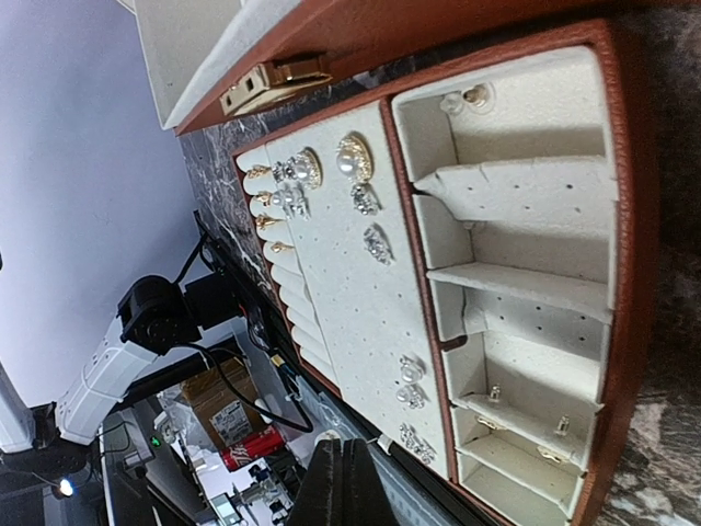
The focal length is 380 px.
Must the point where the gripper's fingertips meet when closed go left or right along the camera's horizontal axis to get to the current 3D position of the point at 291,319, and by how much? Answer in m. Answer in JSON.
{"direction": "left", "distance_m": 0.032}

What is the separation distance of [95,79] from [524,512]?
65.7cm

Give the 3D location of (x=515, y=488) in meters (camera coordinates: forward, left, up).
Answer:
(0.114, -0.066, -0.085)

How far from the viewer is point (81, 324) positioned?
1.813 feet

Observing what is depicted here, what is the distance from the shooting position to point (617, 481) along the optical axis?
0.086m

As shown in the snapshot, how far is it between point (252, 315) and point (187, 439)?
538mm

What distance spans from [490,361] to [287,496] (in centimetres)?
352.0

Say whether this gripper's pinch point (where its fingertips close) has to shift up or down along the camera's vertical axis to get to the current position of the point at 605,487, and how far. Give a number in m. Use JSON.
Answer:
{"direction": "down", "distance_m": 0.018}

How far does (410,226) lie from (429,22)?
0.054 m

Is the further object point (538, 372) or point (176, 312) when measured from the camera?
point (176, 312)

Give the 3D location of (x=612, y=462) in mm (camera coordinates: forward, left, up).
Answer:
(79, -80, -58)

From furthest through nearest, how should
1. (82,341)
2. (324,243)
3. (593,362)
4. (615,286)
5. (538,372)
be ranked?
(82,341) → (324,243) → (538,372) → (593,362) → (615,286)

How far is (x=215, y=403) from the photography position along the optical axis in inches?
29.30

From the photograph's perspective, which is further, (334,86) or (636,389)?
(334,86)

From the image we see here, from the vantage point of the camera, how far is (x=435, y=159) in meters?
0.097

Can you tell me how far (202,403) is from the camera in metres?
0.724

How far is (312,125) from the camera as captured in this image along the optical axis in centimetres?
12.5

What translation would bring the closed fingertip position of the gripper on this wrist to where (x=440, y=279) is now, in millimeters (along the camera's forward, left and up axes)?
(6, -27, 48)

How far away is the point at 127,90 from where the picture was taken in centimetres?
46.8

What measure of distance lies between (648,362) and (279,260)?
0.186 metres

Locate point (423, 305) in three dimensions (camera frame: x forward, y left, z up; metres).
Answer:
(0.110, -0.025, -0.012)

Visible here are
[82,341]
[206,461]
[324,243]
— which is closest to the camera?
[324,243]

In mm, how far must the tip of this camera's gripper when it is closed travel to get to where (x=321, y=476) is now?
21

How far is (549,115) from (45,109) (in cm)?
62.1

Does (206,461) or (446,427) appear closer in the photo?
(446,427)

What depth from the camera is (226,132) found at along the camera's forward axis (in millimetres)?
286

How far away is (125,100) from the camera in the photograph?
0.472 metres
